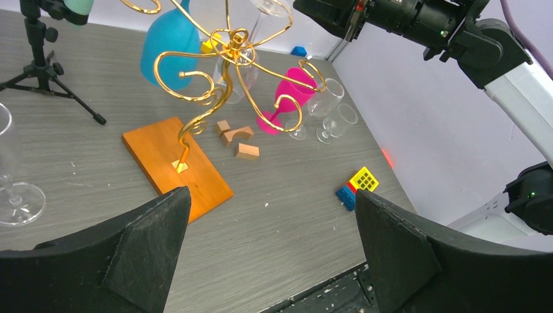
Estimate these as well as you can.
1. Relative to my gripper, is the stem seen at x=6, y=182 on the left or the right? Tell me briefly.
Left.
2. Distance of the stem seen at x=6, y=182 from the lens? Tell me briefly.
Around 0.350 m.
